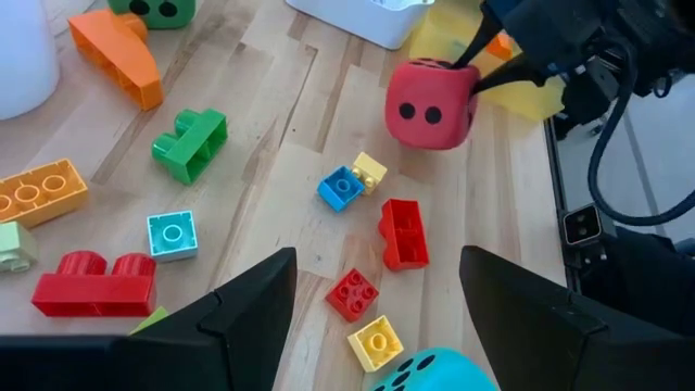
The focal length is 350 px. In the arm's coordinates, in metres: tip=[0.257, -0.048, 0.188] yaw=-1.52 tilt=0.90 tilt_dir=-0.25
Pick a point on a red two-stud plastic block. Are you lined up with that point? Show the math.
Red two-stud plastic block: at (78, 292)
Going straight down, the gripper lands at: (276, 339)
Offset right in the image ≈ -0.132 m
Offset up in the image ≈ 0.019 m
Image right, in the arm's axes = (cos(yaw), sin(yaw)) = (cos(-1.52), sin(-1.52)) = (0.051, -0.999)
Image up, in the arm's axes = (-sin(yaw), cos(yaw)) = (0.999, 0.051)
Move = offset right × image right + offset up × image up = -0.132 × (0.051, -0.999) + 0.019 × (0.999, 0.051) = (0.012, 0.133) m
New position = tip + move = (0.257, -0.048) + (0.012, 0.133) = (0.269, 0.085) m
Length of the move = √(0.012² + 0.133²) = 0.134 m
Lined up (within 0.02 m)? 0.134 ≥ 0.02, so no
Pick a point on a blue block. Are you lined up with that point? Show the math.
Blue block: at (341, 186)
Going straight down, the gripper lands at: (276, 339)
Offset right in the image ≈ 0.048 m
Offset up in the image ≈ 0.142 m
Image right, in the arm's axes = (cos(yaw), sin(yaw)) = (cos(-1.52), sin(-1.52)) = (0.051, -0.999)
Image up, in the arm's axes = (-sin(yaw), cos(yaw)) = (0.999, 0.051)
Move = offset right × image right + offset up × image up = 0.048 × (0.051, -0.999) + 0.142 × (0.999, 0.051) = (0.144, -0.041) m
New position = tip + move = (0.257, -0.048) + (0.144, -0.041) = (0.401, -0.089) m
Length of the move = √(0.144² + (-0.041)²) = 0.150 m
Lined up (within 0.02 m)? 0.150 ≥ 0.02, so no
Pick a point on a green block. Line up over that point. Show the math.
Green block: at (185, 151)
Going straight down, the gripper lands at: (276, 339)
Offset right in the image ≈ -0.093 m
Offset up in the image ≈ 0.138 m
Image right, in the arm's axes = (cos(yaw), sin(yaw)) = (cos(-1.52), sin(-1.52)) = (0.051, -0.999)
Image up, in the arm's axes = (-sin(yaw), cos(yaw)) = (0.999, 0.051)
Move = offset right × image right + offset up × image up = -0.093 × (0.051, -0.999) + 0.138 × (0.999, 0.051) = (0.133, 0.100) m
New position = tip + move = (0.257, -0.048) + (0.133, 0.100) = (0.390, 0.052) m
Length of the move = √(0.133² + 0.100²) = 0.166 m
Lined up to begin with (within 0.02 m)? 0.166 ≥ 0.02, so no
